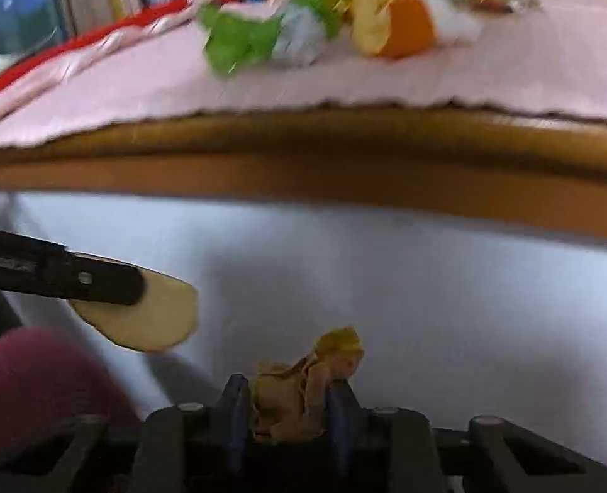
- Find the depth of point <103, 216>.
1) 20.1 cm
2) 43.9 cm
- 2
- closest to cam between point <289, 278> and point <167, 447>?
1) point <167, 447>
2) point <289, 278>
- 1
- Judging by depth only, is point <308, 96> nearer to the viewer than point <27, 407>?
1) Yes
2) No
- 1
- How far into the scene is point <385, 82>, counting from the camera?
1) 22.3 cm
2) 39.9 cm
- 1
- What's the straight distance from point <385, 82> over to point <167, 447>?
1) 46.8 cm
2) 71.5 cm
3) 30.6 cm
4) 20.1 cm
- 4
- Point <27, 407> from point <308, 96>, distance?
1) 18.5 cm
2) 31.5 cm
- 2
